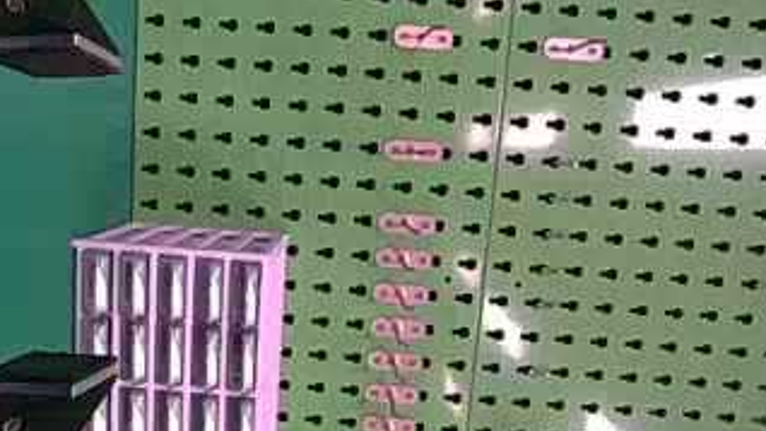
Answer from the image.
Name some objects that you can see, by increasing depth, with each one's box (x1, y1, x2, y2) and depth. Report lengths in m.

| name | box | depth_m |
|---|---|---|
| pink pegboard hook | [378, 212, 441, 236] | 0.676 |
| pink pegboard hook | [373, 282, 436, 308] | 0.678 |
| pink pegboard hook | [376, 248, 436, 272] | 0.681 |
| pink pegboard hook | [371, 318, 426, 344] | 0.682 |
| pink pegboard hook | [544, 36, 609, 63] | 0.688 |
| pink pegboard hook | [369, 352, 424, 373] | 0.688 |
| pink pegboard hook | [395, 24, 455, 53] | 0.691 |
| pink pegboard hook | [364, 383, 419, 407] | 0.694 |
| pink pegboard hook | [383, 140, 448, 164] | 0.710 |

